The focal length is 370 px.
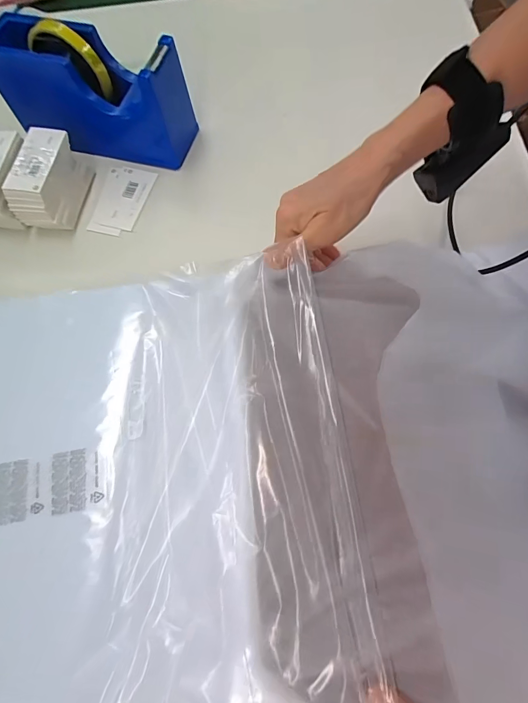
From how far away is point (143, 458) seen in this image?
0.31m

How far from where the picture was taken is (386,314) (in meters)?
0.30

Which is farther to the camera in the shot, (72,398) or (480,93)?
(72,398)

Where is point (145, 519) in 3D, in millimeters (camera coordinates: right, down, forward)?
(-92, 130, 284)

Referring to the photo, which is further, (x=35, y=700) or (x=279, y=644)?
(x=35, y=700)

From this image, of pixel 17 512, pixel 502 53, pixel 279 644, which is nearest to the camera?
pixel 279 644

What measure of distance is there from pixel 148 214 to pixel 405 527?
0.39 m

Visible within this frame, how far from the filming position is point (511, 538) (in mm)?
237

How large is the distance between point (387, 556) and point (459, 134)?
301 millimetres

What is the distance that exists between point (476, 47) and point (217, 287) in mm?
240

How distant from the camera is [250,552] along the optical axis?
0.739 feet

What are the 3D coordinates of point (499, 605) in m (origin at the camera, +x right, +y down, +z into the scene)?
(0.142, 0.153, 0.220)

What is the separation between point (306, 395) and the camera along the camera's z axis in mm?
257

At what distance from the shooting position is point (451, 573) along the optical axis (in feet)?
0.73

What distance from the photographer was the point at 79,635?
0.870 ft

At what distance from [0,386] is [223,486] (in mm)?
233

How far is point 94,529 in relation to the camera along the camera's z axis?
0.29m

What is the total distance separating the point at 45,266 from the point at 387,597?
42.8cm

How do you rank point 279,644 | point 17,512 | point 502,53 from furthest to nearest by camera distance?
point 17,512
point 502,53
point 279,644

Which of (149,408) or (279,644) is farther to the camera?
(149,408)

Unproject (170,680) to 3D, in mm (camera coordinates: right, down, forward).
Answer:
(-59, 208, 231)

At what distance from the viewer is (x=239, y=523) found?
0.770 ft

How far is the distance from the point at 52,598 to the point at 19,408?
156 mm
